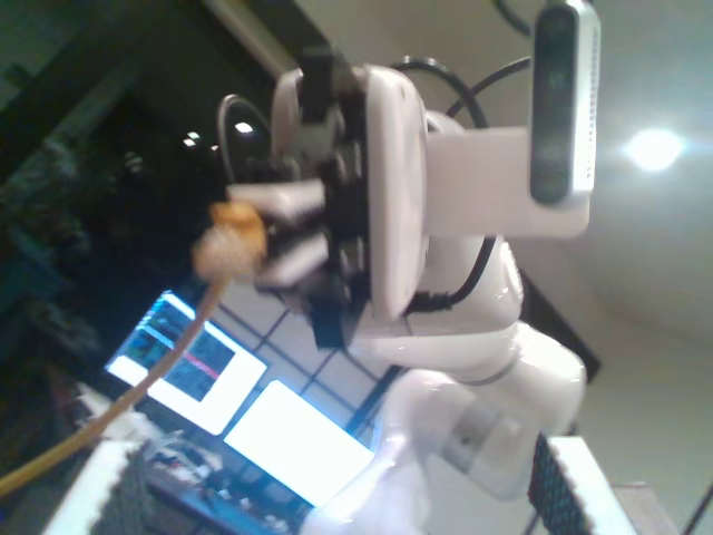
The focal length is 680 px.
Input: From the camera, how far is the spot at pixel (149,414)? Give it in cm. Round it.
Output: About 195 cm from the camera.
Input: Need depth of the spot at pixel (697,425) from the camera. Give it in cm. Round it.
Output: About 281 cm from the camera.
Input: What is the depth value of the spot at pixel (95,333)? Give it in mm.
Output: Around 2308 mm.
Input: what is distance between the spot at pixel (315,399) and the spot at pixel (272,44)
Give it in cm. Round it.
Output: About 132 cm.
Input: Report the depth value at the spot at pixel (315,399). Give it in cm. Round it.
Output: Its depth is about 252 cm.
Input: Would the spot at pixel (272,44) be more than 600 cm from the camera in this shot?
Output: No
